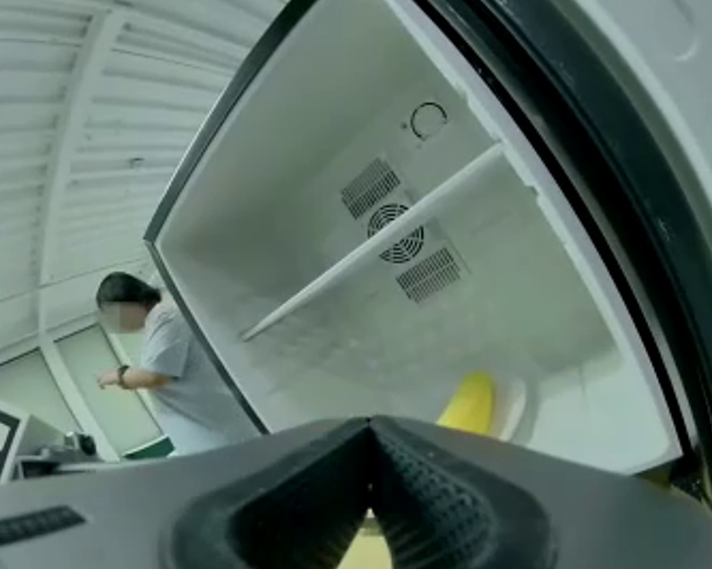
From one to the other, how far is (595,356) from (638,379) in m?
0.17

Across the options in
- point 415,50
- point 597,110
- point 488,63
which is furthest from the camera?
point 415,50

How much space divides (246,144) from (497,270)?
0.33 metres

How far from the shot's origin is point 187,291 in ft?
1.23

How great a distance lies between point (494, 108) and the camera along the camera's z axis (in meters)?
0.16

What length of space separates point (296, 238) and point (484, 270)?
29.2 cm

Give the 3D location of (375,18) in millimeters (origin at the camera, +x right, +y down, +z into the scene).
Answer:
(13, -212, 211)

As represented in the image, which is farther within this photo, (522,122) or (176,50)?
(176,50)

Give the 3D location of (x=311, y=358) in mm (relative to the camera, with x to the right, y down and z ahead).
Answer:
(-65, 107, 461)

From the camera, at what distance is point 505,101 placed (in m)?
0.15

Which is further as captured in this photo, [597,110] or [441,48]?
[441,48]

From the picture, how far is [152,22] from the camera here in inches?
53.92

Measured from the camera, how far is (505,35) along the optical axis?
0.11 meters

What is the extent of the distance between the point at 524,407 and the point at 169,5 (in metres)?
2.35

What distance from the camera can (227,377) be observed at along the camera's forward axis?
377 mm

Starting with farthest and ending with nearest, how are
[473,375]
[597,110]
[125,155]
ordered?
1. [125,155]
2. [473,375]
3. [597,110]

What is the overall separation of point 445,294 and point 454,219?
0.10 metres

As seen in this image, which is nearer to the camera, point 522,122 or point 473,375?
point 522,122

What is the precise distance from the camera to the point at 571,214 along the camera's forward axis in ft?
0.52

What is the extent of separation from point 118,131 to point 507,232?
2.84 metres

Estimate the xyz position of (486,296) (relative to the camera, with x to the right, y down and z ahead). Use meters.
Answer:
(0.171, 0.016, 0.403)

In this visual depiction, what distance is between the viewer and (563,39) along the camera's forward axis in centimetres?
9.8

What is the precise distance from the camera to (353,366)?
1.688 feet
